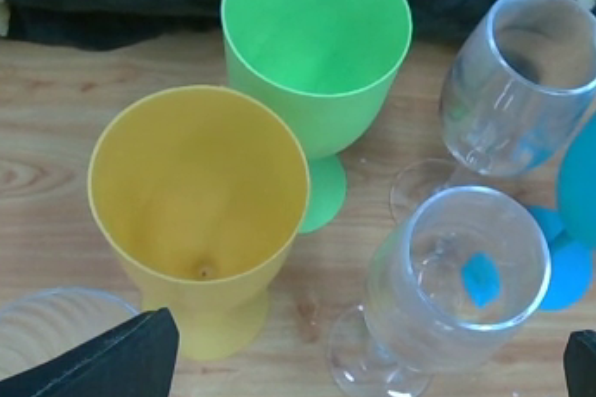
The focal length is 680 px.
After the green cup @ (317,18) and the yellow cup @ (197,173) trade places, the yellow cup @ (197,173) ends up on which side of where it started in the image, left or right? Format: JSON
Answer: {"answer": "right"}
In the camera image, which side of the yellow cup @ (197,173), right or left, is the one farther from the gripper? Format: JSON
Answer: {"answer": "left"}
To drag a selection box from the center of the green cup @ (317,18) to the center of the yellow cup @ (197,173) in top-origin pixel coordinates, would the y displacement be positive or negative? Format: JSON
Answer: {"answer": "positive"}
